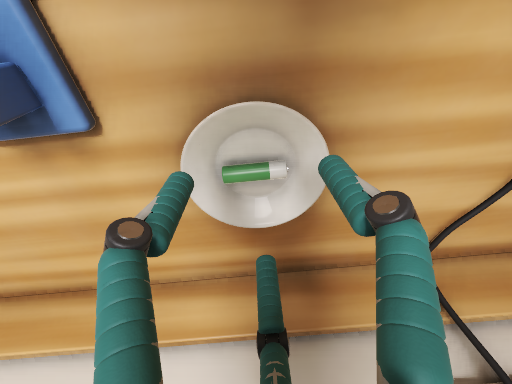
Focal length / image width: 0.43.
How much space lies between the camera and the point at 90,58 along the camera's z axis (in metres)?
0.141

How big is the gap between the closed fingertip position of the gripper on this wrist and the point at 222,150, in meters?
0.069

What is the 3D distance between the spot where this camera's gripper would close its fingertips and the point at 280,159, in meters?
0.066

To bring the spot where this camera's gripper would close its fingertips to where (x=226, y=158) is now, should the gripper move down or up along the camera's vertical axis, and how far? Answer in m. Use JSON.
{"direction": "up", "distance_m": 0.039}

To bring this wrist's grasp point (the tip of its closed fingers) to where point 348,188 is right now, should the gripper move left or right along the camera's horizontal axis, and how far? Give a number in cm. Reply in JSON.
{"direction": "right", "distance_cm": 3.4}

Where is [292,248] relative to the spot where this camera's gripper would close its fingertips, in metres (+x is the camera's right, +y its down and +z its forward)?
(0.039, 0.051, 0.132)

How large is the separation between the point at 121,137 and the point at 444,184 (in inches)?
11.02

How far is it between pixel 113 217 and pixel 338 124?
8.64 inches

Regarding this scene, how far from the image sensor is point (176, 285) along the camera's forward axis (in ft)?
0.946

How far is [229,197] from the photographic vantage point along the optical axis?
19.7 centimetres

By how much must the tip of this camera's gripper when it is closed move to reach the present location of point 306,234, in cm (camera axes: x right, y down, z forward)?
(5.2, 3.3, 11.8)

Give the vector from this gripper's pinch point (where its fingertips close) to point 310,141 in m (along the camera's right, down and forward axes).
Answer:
(0.036, -0.048, 0.030)

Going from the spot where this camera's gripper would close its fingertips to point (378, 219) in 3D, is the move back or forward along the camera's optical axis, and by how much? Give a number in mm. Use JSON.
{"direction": "back", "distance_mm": 57}

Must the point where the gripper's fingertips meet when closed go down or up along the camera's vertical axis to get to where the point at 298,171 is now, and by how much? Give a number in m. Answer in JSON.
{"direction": "up", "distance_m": 0.030}

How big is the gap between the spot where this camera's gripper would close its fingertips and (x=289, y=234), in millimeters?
126

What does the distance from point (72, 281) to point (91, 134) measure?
0.220 meters

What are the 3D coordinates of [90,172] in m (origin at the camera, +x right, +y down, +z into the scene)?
(-0.137, -0.016, 0.191)

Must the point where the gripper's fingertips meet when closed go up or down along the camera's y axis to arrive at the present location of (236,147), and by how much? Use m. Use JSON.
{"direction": "up", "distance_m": 0.047}

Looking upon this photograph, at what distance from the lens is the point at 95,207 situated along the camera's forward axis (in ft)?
0.702

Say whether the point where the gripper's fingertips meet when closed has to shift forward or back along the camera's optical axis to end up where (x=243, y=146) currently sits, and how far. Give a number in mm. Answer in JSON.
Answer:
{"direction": "forward", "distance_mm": 43}
